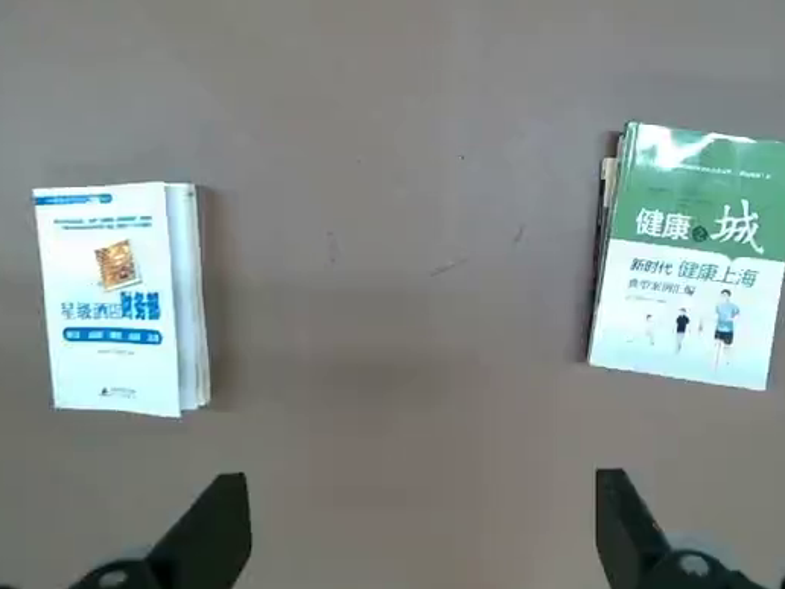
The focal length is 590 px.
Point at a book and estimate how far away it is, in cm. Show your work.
Location: (117, 245)
Opposite edges: (114, 187), (130, 411)
Span in the image = sqrt((130 - 114)^2 + (411 - 187)^2) = 225 px
Physical span: about 23.5 cm
Distance = focal length * physical span / span in the image = 590 * 23.5 / 225 = 61.6 cm
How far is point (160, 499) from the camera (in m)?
0.660
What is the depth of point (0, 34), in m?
0.623
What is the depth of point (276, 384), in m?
0.642
